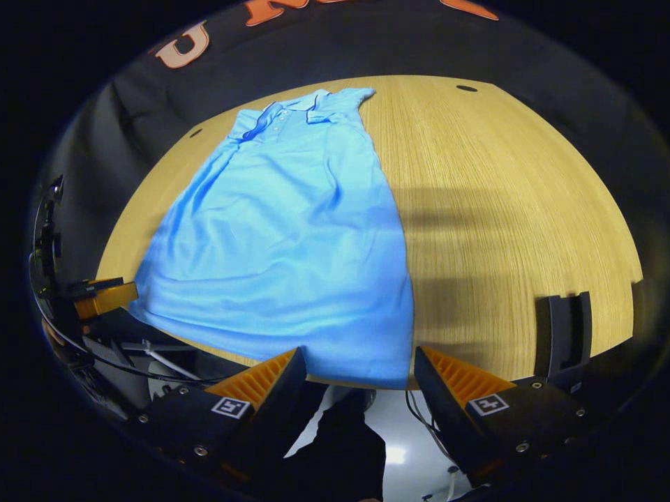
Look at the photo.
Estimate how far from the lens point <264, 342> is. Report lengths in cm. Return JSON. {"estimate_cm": 15.6}
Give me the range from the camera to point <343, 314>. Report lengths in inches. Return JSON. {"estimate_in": 6.0}
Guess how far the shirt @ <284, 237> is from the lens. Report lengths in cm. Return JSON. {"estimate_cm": 20.3}
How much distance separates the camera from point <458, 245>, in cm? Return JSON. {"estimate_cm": 15.8}
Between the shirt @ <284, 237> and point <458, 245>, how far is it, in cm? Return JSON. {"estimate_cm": 15.2}
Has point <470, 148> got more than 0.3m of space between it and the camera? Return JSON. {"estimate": false}
